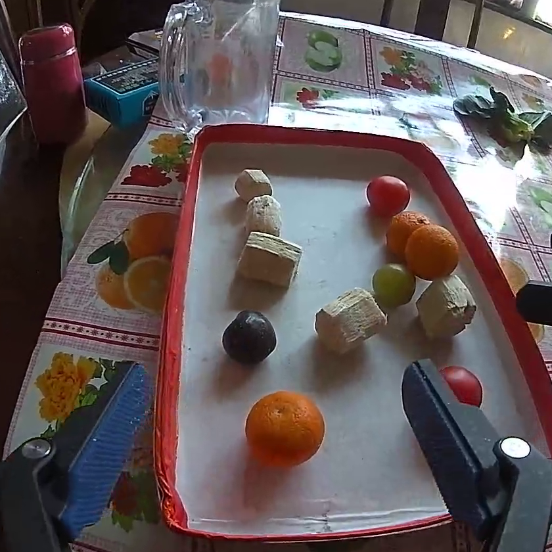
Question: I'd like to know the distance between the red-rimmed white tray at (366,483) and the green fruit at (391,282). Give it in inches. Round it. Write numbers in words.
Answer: Five inches

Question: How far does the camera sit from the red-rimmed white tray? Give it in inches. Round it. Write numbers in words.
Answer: Seven inches

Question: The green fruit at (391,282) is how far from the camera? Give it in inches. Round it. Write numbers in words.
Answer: Nine inches

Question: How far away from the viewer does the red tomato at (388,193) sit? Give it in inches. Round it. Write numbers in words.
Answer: Twelve inches

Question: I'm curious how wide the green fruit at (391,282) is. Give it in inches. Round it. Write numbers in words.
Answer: One inch

